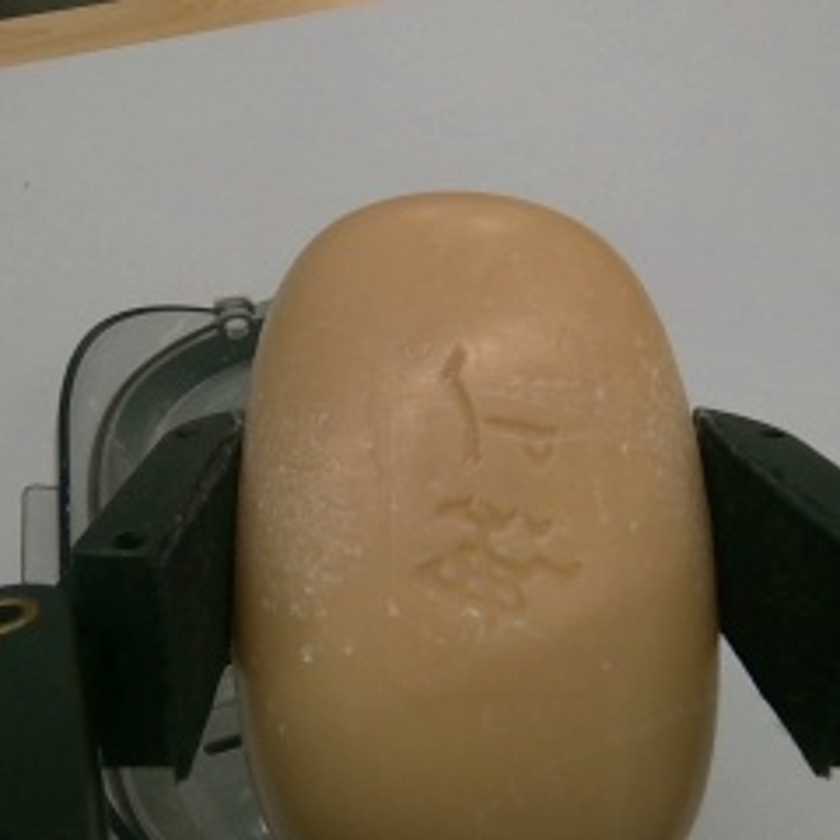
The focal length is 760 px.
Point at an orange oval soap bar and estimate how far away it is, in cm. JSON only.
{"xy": [477, 628], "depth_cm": 7.2}
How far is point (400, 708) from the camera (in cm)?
7.1
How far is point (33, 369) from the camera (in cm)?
23.2
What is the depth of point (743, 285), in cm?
25.9
